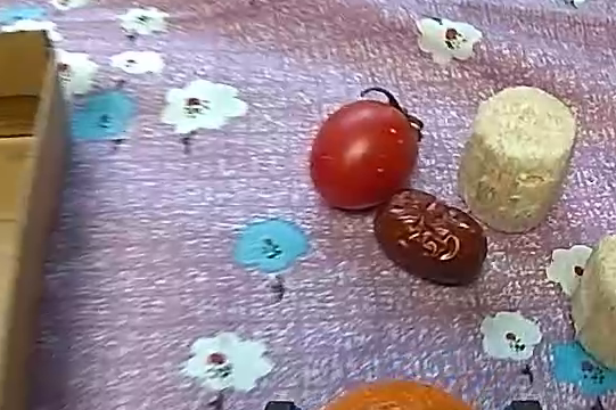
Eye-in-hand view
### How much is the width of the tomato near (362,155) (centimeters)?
3.3 cm

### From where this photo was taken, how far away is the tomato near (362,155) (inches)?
7.5 in

